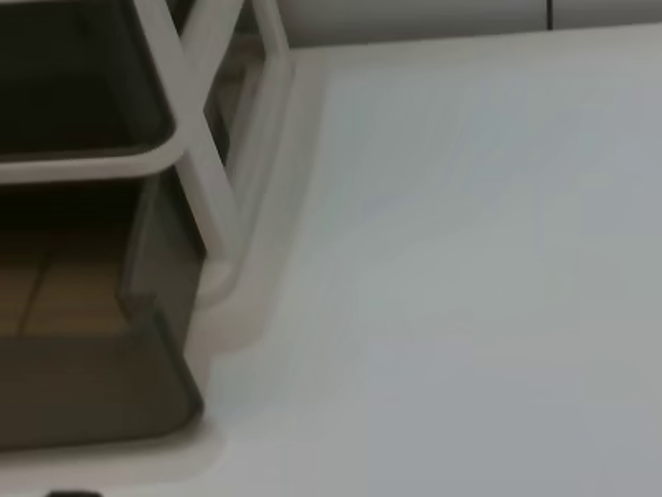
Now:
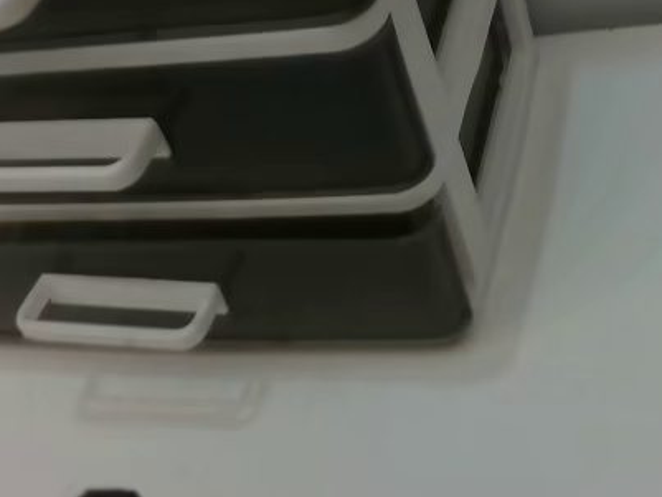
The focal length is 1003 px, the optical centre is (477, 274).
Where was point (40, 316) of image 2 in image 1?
out of view
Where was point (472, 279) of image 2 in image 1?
[221, 256]
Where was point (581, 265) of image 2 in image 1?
[334, 247]
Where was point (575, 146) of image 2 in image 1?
[330, 144]
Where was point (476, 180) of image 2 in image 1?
[228, 169]
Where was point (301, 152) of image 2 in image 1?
[30, 112]
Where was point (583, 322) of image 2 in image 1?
[335, 298]
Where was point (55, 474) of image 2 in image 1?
out of view
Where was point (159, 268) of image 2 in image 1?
out of view
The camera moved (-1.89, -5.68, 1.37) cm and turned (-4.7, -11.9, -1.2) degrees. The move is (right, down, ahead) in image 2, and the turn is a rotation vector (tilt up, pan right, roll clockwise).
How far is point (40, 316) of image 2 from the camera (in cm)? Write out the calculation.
In image 1: out of view, so can't triangulate
Estimated depth ≈ 53.4 cm
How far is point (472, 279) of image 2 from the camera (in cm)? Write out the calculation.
In image 1: (221, 256)
Lens distortion: small
Without the rotation = (221, 256) rotated by (4.7, 11.9, 1.2) degrees = (435, 172)
Disparity in y = 172 − 279 = -107 px
Pixels from centre = 172 − 274 = -102 px
Depth = (focal length × move down − pixels from centre × move ahead) / disparity = (1003 × (-5.68) − (-102) × 1.37) / (-107) = (-5697.04 − (-139.74)) / (-107) = -5557.3 / (-107) = 51.9 cm
